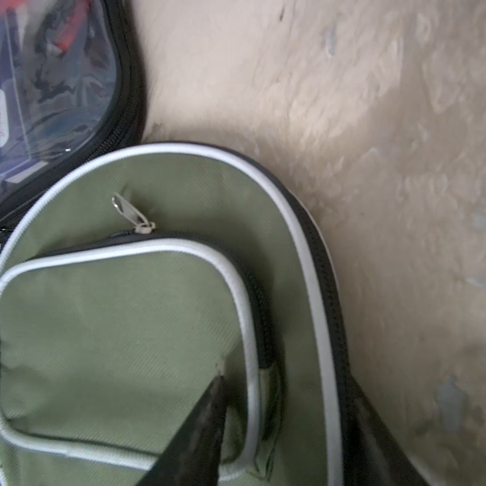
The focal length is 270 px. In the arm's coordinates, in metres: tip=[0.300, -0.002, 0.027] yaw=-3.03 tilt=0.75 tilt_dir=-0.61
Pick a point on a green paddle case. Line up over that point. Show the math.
Green paddle case: at (118, 329)
Going straight down, the gripper lands at: (285, 396)
Error right in the image ≈ -0.058 m
Error up in the image ≈ 0.019 m
Image right, in the arm's axes = (cos(yaw), sin(yaw)) = (cos(-3.03), sin(-3.03)) = (-0.994, -0.111)
Image up, in the arm's axes = (-sin(yaw), cos(yaw)) = (0.111, -0.994)
Move = error right × image right + error up × image up = -0.058 × (-0.994, -0.111) + 0.019 × (0.111, -0.994) = (0.060, -0.012) m
Goal = tip + move = (0.300, -0.002) + (0.060, -0.012) = (0.360, -0.014) m
Distance to move = √(0.060² + (-0.012)²) = 0.061 m
Lined up already (within 0.02 m)? 0.061 ≥ 0.02, so no
